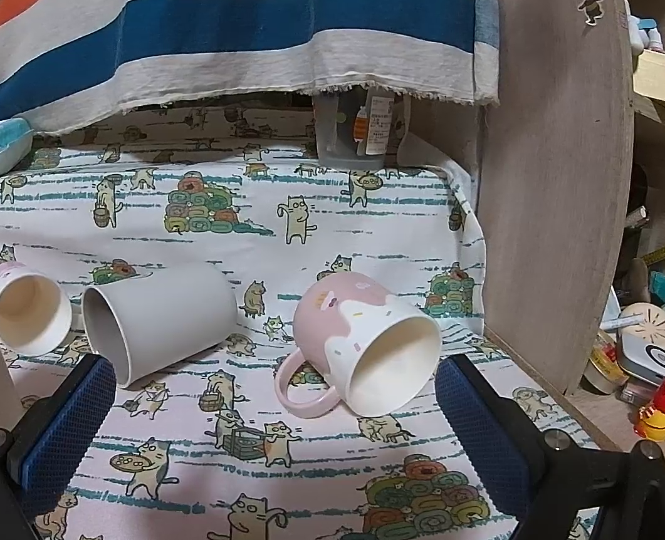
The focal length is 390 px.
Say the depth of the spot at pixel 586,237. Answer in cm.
Close to 26.3cm.
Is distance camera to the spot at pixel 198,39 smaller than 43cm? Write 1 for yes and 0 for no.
1
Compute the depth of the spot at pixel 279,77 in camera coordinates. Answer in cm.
It's 36.4cm away.
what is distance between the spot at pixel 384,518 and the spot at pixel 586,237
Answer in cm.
roughly 24.9cm
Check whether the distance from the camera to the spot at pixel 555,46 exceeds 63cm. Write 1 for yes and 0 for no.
0
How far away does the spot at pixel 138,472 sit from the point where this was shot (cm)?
Roughly 18.4cm.
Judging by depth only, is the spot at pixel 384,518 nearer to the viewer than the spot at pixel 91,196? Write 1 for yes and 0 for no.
1
